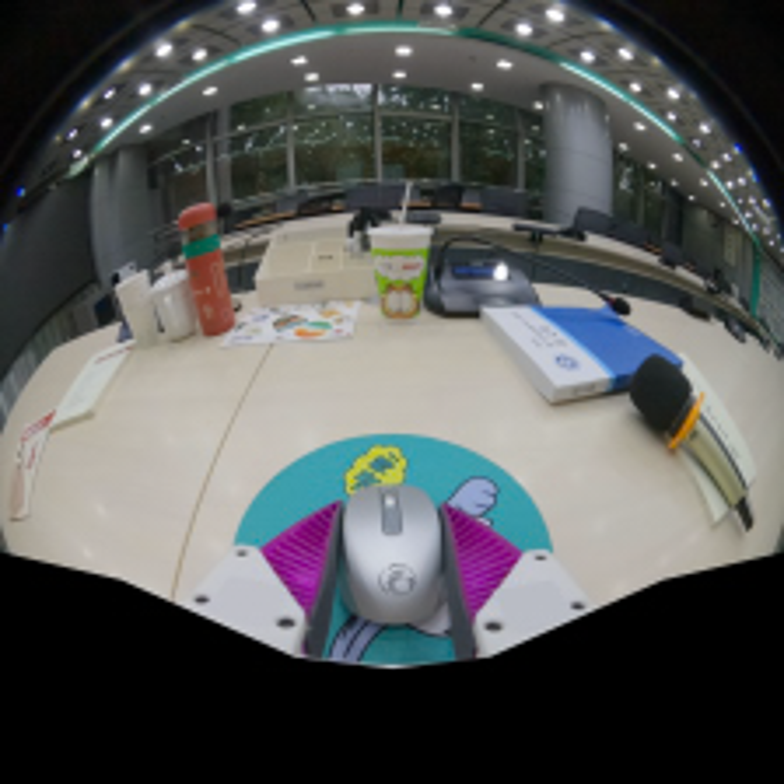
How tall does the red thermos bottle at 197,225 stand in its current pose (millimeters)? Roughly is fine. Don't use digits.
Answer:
two hundred nine millimetres
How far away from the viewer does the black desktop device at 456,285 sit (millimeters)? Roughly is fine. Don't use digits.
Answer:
four hundred sixty-six millimetres
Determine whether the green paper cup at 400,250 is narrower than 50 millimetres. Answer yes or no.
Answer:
no
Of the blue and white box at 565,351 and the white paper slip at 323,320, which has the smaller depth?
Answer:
the blue and white box
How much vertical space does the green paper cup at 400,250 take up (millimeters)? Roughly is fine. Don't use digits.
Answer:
one hundred thirty-five millimetres
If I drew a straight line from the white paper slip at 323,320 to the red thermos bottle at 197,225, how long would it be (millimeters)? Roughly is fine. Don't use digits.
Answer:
two hundred sixty-two millimetres
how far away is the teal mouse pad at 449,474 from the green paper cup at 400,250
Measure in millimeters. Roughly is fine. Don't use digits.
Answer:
two hundred eighty-three millimetres
